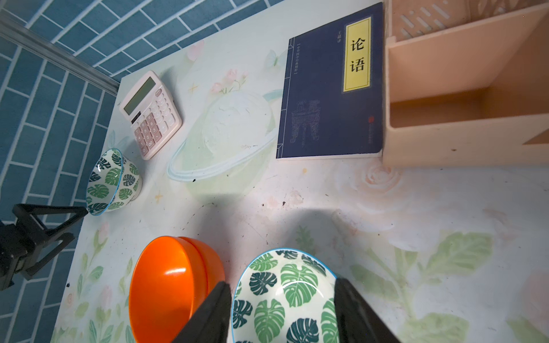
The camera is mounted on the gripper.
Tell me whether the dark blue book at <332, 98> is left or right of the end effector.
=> right
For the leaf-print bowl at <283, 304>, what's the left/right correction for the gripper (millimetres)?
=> right by 6 mm
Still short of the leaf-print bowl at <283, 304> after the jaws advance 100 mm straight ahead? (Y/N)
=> N
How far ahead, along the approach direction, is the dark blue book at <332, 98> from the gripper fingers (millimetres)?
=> 207 mm
